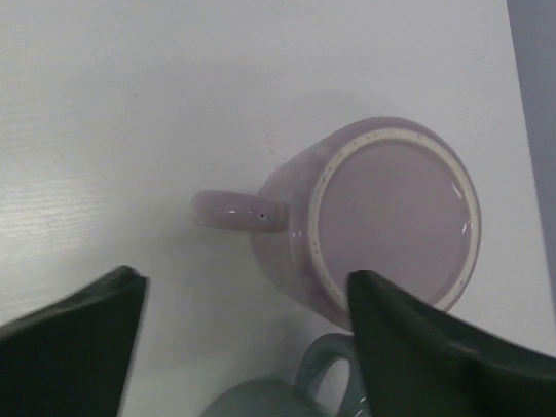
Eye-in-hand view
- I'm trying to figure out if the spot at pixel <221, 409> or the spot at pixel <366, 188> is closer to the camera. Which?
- The spot at pixel <366, 188>.
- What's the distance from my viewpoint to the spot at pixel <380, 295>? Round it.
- Approximately 0.11 m.
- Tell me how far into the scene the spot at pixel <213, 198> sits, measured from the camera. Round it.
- Approximately 0.26 m.
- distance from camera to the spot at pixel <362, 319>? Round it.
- Approximately 0.13 m.
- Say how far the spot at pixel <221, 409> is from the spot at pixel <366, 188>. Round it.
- Approximately 0.14 m.
